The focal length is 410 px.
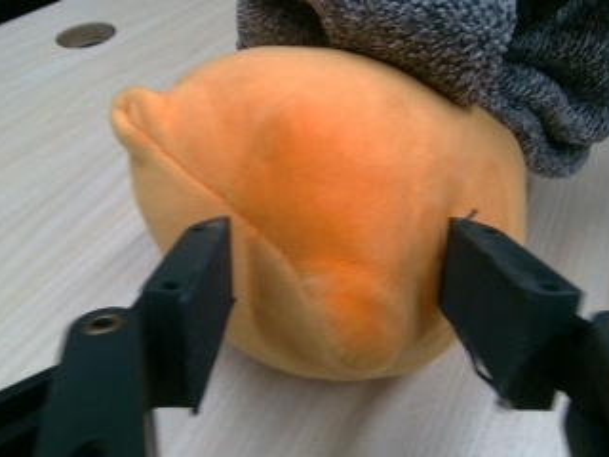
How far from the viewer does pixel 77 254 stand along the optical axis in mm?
197

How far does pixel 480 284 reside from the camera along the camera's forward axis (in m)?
0.082

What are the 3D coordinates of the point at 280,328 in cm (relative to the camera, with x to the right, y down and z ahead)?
(-0.6, 2.3, 9.6)

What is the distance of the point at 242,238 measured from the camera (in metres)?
0.097

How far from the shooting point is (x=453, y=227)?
93mm

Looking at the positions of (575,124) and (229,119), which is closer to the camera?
(229,119)

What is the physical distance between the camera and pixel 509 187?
0.383ft

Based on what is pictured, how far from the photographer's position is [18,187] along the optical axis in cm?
22.8

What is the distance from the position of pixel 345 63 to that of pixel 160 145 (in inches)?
2.21

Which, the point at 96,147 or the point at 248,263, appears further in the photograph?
the point at 96,147

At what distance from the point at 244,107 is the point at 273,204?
2.3 centimetres

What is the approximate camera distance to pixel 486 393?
6.03 inches

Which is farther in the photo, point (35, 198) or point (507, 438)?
point (35, 198)

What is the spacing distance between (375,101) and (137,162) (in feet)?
0.204

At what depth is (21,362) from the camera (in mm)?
162

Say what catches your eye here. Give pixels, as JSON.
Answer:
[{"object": "grey cloth", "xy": [509, 65]}]

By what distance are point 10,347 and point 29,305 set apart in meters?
0.019

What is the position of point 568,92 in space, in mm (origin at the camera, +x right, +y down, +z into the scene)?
(99, -51, 154)
